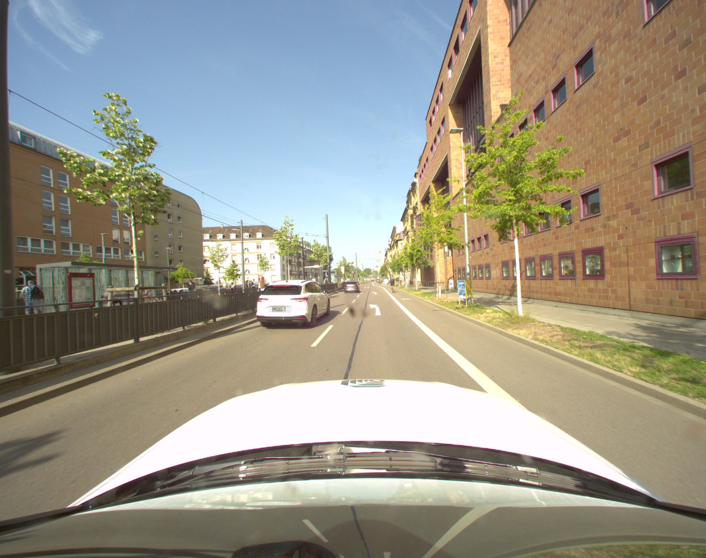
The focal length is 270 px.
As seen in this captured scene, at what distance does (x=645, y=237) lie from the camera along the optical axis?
6865 mm

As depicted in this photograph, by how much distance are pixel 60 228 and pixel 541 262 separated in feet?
158

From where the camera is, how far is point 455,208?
7.85 m

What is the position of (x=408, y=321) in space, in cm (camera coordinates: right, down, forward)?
(205, 153, 970)

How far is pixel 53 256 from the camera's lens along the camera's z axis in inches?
1250

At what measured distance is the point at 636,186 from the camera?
23.2ft

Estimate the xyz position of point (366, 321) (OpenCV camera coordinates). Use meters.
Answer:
(0.51, 1.57, 9.93)

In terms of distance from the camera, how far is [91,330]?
494 cm

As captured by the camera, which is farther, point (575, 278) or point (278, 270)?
point (278, 270)

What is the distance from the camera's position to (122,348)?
543cm

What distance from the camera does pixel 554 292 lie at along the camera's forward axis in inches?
419

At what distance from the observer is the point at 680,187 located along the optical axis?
606 cm

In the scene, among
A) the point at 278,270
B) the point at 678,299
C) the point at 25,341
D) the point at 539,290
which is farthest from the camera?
the point at 278,270

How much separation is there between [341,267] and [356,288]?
1764cm

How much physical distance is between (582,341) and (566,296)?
17.9ft

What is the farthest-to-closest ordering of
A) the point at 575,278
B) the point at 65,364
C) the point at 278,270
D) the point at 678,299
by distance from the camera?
the point at 278,270
the point at 575,278
the point at 678,299
the point at 65,364

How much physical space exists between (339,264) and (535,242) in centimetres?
4048

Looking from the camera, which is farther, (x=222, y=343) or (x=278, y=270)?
(x=278, y=270)

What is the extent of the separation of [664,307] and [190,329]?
40.4ft

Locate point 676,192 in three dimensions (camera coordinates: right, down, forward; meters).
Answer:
(7.63, -2.02, 6.11)

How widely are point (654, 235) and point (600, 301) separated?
8.24 feet

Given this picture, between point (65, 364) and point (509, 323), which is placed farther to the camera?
point (509, 323)

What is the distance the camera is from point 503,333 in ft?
23.4
